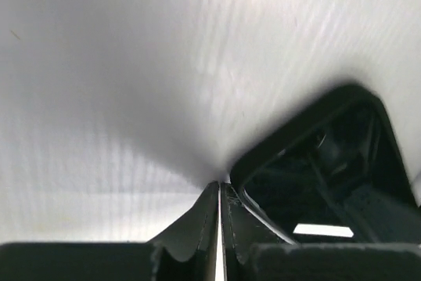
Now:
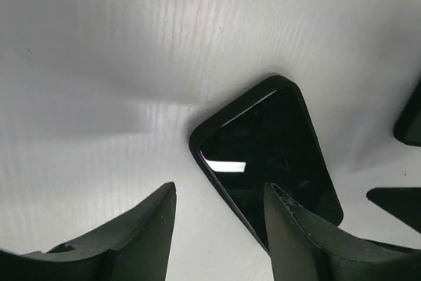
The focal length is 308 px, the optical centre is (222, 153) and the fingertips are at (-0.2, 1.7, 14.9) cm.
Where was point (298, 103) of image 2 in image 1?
[381, 125]
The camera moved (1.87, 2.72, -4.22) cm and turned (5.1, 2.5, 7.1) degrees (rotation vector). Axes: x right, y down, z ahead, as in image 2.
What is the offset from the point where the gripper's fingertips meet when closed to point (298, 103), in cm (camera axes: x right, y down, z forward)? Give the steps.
Same point in image 1: (381, 125)
Lens distortion: small
Corrected for the turn = (381, 125) rotated by (-5.1, -2.5, -7.1) degrees = (361, 135)
Shift in x = 361 − 298 = 63 px
Pixels from centre = 361 − 222 = 139 px
Depth = (focal length × move right − pixels from centre × move ahead) ÷ shift = (308 × 1.87 − 139 × (-4.22)) ÷ 63 = (575.96 − (-586.58)) ÷ 63 = 1162.54 ÷ 63 = 18.5 cm
Right of the camera = (x − centre x) × depth ÷ focal length = (298 − 222) × 18.5 ÷ 308 = 4.6 cm
Down from the camera = (y − centre y) × depth ÷ focal length = (103 − 153) × 18.5 ÷ 308 = -3.0 cm
From the fingertips = (right, down, depth) − fingertips = (4.6, -3.0, 18.5) − (-0.2, 1.7, 14.9) = (4.8, -4.7, 3.6) cm
Between the fingers? no
